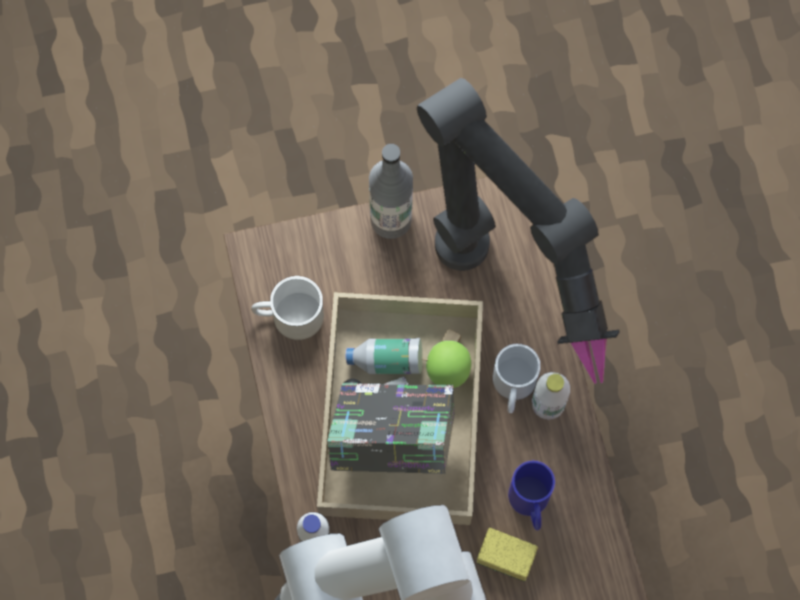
**Question:** The bottle at (387, 356) is how far from the camera? Roughly is fine. Tell me briefly.
**Answer:** 3.0 m, roughly.

**Question:** Let me know whether the mug at (294, 308) is farther from the camera than 2 m.
**Answer:** Yes

**Question:** please estimate depth for the sponge at (507, 554)
Roughly is fine. Tell me briefly.
**Answer:** Maybe 2.9 m.

**Question:** is point (105, 267) more distant from the lens than point (601, 457)
**Answer:** Yes

